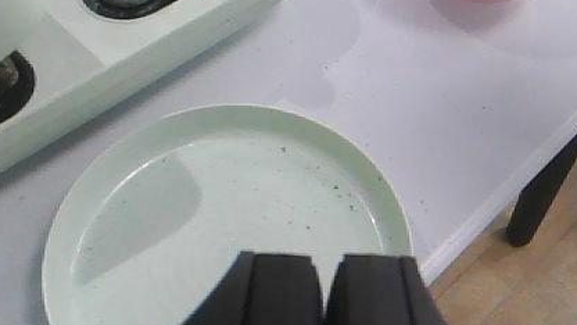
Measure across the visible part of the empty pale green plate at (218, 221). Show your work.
Real size ≈ 18.0 cm
Opposite edges: (42, 288), (368, 158)
Size in pixels = √((368 - 42)² + (288 - 158)²) = 351 px
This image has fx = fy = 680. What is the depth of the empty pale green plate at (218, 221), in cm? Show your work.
Distance = focal length × real size / size in pixels = 680 × 18.0 / 351 = 34.9 cm
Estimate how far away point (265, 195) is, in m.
0.383
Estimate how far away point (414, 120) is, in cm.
43.1
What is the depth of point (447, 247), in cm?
37.8
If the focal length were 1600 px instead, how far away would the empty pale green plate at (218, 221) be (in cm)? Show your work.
Distance = focal length × real size / size in pixels = 1600 × 18.0 / 351 = 82.1 cm
